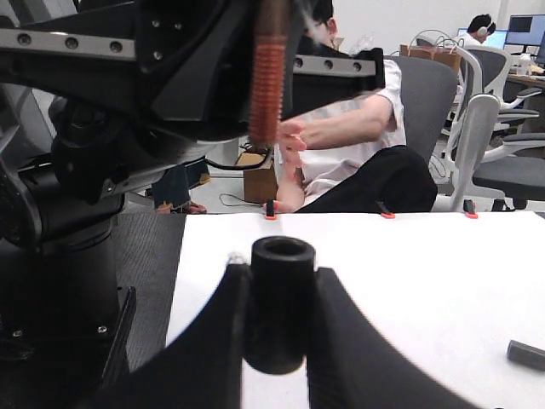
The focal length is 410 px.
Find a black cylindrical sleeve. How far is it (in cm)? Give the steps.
Pixel: (278, 307)
Edge pixels: (272, 374), (287, 237)
Size in the image = √((287 − 272)² + (374 − 237)²) = 138 px
Physical size ≈ 3.5 cm
Distance from the camera = focal length × physical size / size in the image = 410 × 3.5 / 138 = 10.4 cm
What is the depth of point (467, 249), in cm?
58.9
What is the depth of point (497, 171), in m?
1.965
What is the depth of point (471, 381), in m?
0.360
